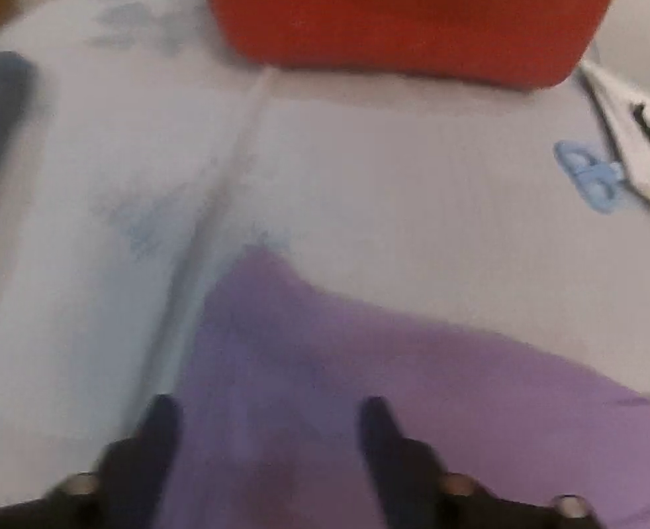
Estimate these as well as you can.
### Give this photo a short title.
Gripper over a purple cloth

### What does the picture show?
A purple cloth lies on a pale fabric surface with faint bluish patches, between two dark gripper fingers, with a red object at the top and a light blue item at the right.

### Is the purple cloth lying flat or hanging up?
Lying flat

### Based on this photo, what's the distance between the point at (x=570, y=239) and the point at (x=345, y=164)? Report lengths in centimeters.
15.9

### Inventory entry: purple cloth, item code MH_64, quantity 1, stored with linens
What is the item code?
MH_64

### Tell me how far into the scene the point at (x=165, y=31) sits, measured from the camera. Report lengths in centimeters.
28.7

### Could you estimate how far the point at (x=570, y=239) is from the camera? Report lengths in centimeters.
24.2

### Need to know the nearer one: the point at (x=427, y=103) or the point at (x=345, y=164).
point at (x=345, y=164)

